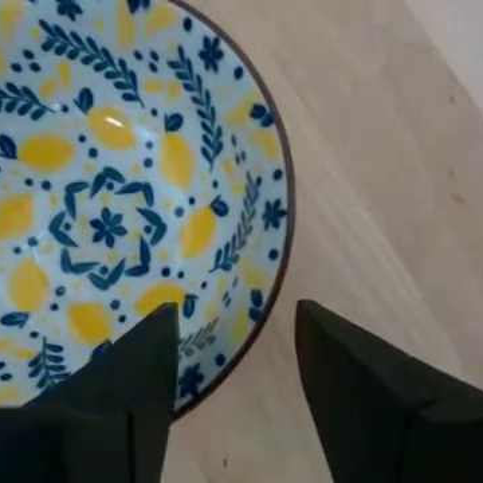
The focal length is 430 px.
fingertip advance needed to reach the bowl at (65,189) = 48mm
the bowl side relative to gripper (left/right) = left
Hand cam up/down from the gripper axis for the bowl = up
